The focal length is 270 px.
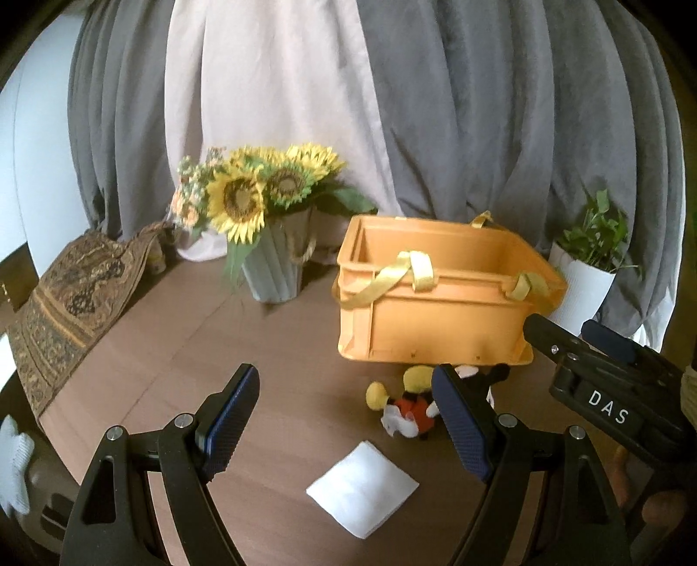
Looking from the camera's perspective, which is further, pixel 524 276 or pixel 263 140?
pixel 263 140

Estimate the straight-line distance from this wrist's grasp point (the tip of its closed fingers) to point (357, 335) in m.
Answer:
0.208

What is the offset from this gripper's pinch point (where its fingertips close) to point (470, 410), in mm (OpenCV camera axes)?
(42, 3, -54)

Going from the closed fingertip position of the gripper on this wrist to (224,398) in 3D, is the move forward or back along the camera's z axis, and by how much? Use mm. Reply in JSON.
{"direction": "back", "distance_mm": 48}

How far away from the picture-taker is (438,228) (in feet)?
1.349

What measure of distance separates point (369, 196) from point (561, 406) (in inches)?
19.15

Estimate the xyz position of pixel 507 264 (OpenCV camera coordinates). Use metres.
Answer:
(0.279, -0.056, 0.399)

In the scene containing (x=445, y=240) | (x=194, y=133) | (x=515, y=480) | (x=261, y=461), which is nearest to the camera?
(x=515, y=480)

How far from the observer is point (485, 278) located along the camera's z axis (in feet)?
0.851

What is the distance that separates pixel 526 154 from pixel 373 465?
1.641ft

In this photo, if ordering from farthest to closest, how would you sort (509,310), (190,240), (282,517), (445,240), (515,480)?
1. (190,240)
2. (445,240)
3. (509,310)
4. (282,517)
5. (515,480)

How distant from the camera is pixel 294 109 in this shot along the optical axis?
420mm

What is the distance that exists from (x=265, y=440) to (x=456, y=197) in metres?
0.495

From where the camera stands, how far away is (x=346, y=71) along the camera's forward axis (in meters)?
0.354

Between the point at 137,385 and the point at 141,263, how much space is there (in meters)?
0.323

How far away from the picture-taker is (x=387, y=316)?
0.315 metres

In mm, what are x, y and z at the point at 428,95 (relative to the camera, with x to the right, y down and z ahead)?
(138, -336, 338)

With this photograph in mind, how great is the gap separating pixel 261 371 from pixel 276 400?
0.055 m

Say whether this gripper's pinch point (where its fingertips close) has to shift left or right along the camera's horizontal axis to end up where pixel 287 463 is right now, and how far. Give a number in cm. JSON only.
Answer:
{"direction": "left", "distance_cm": 5.9}

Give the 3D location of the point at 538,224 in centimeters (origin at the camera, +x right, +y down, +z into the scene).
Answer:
(37.2, -13.9, 40.6)

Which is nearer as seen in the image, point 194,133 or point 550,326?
point 550,326

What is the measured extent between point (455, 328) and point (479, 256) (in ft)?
0.589

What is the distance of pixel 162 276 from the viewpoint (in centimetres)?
56.5

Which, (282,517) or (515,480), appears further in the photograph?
(282,517)

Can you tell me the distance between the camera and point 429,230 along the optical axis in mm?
414

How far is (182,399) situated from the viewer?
0.940 feet

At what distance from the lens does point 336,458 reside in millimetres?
239
